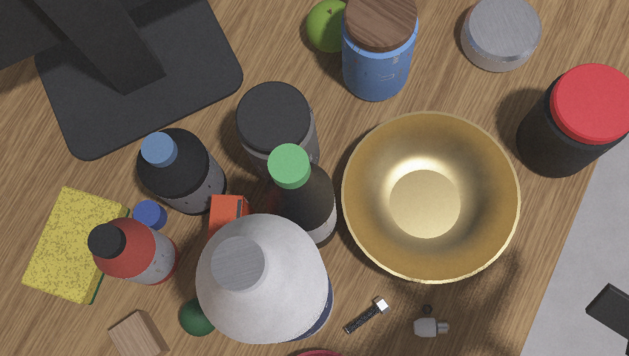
Question: Give me the depth of the jar seen at (x=377, y=46). Use inches. Leave out the unit.
Answer: 21.5

Question: What's the camera's distance to the spot at pixel (x=438, y=144), in inches? Leave out the unit.
Answer: 25.1

Question: What's the depth to the cylinder seen at (x=150, y=214), in inches? Leave out the unit.
Answer: 24.7

Question: At what distance from the camera does the plug seen at (x=430, y=327) appear, in inches? Leave out the unit.
Answer: 23.1

